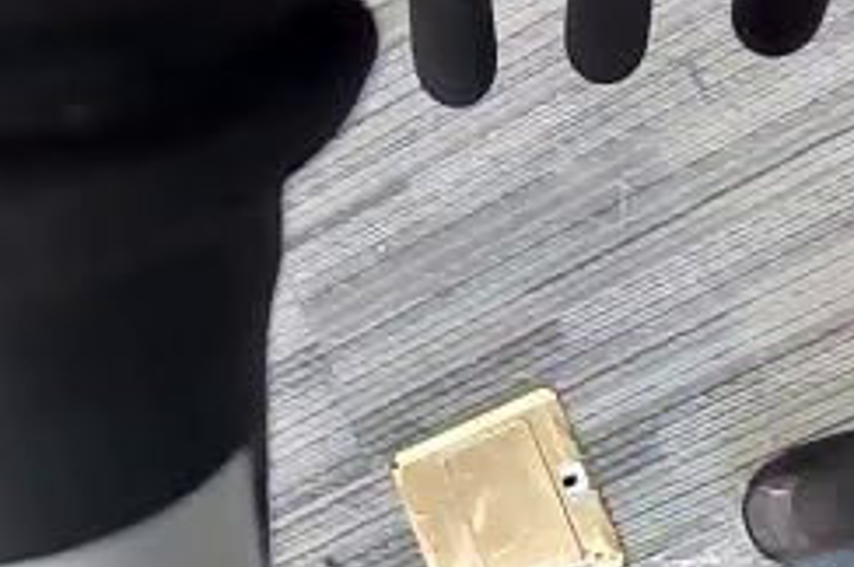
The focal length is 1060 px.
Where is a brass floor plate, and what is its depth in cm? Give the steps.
Location: (512, 516)
Edges: (419, 548), (586, 477)
Span in pixels = sqrt((586 - 419)^2 + (548 - 477)^2) = 181 px
Physical span ≈ 11.3 cm
Depth = focal length * physical span / span in pixels = 1060 * 11.3 / 181 = 66.2 cm
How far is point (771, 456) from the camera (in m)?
0.60
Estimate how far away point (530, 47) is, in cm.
63.8
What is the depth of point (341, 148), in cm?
66.3
